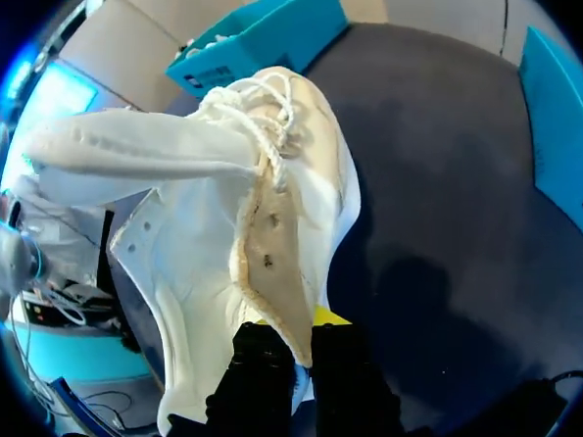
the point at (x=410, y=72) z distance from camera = 224 millimetres
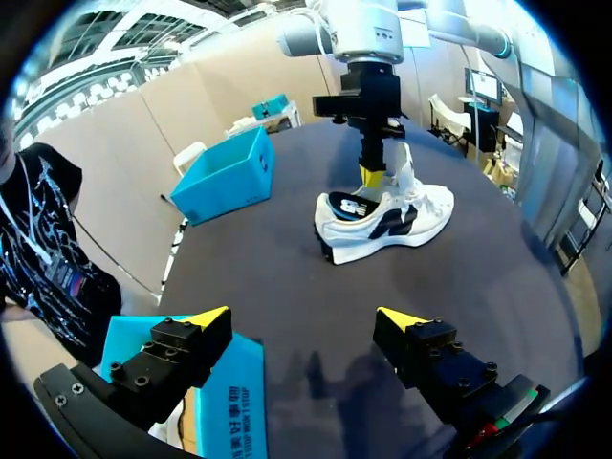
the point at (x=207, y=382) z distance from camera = 152 millimetres
